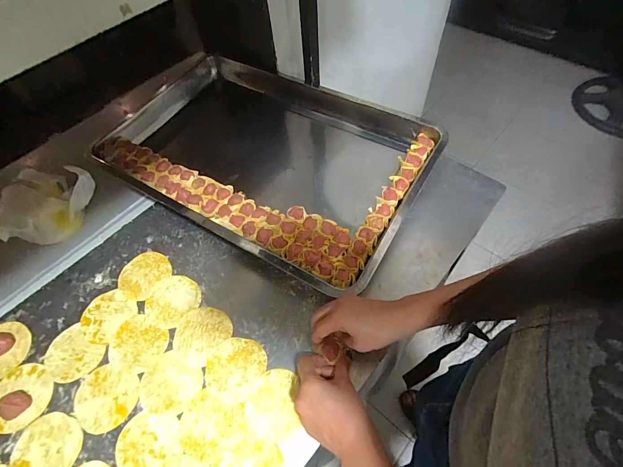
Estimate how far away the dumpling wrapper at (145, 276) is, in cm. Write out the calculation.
Endpoints: (124, 295), (166, 256)
True span ≈ 9.3 cm
Apparent span = √((166 − 124)² + (295 − 256)²) = 57 px
Focal length ≈ 340 px
Depth = focal length × true span / apparent span = 340 × 9.3 / 57 = 55.5 cm
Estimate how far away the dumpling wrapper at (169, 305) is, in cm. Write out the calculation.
Endpoints: (150, 319), (193, 280)
True span ≈ 9.0 cm
Apparent span = √((193 − 150)² + (319 − 280)²) = 58 px
Depth = focal length × true span / apparent span = 340 × 9.0 / 58 = 52.8 cm
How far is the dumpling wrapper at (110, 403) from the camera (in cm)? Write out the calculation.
Endpoints: (106, 363), (106, 432)
True span ≈ 9.3 cm
Apparent span = 432 − 363 = 69 px
Depth = focal length × true span / apparent span = 340 × 9.3 / 69 = 45.8 cm
